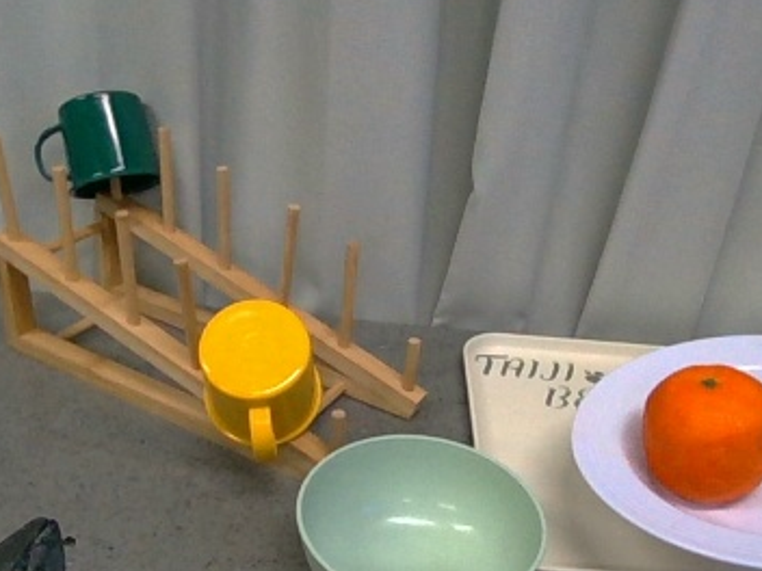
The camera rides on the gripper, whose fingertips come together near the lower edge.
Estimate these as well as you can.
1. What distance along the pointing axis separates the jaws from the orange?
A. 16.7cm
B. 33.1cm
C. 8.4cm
B
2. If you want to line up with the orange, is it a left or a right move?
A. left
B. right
B
